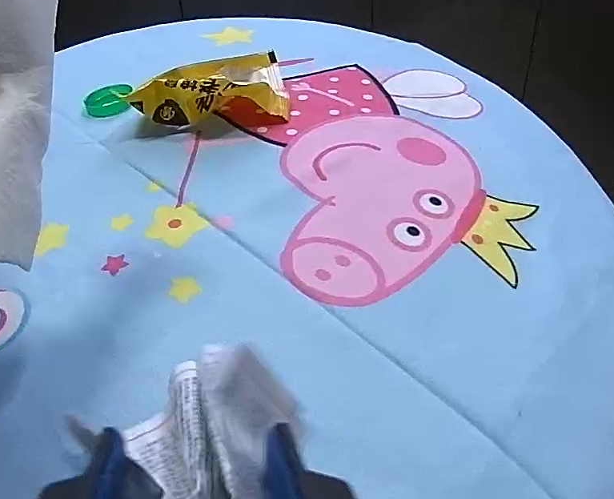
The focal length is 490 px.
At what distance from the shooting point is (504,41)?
2.820 ft

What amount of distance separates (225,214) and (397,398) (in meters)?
0.12

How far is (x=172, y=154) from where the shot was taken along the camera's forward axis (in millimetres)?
276

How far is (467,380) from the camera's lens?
16.9 centimetres

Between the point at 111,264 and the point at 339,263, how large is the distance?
0.10 m

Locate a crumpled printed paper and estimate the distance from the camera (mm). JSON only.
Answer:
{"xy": [225, 480], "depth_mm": 103}

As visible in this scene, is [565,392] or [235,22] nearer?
[565,392]

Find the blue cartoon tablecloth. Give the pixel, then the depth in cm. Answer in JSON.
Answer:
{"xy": [437, 391], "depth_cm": 16.6}

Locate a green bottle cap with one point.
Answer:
(106, 100)

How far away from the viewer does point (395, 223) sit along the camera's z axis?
230 millimetres

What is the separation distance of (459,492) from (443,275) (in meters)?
0.09

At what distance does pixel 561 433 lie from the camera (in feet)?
0.50

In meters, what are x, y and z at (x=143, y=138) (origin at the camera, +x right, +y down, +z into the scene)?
(-0.099, -0.072, 0.291)

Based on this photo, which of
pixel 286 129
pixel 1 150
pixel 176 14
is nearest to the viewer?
pixel 1 150

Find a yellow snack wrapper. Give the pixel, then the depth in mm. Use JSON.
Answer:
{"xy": [209, 95], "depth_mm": 277}

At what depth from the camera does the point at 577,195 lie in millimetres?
255

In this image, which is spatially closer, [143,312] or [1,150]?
[1,150]

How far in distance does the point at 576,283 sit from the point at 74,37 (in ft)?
2.98

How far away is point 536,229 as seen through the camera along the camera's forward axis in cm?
23.1

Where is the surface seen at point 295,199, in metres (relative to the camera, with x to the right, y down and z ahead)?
(-0.005, -0.024, 0.242)

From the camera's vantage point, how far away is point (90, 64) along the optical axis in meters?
0.40
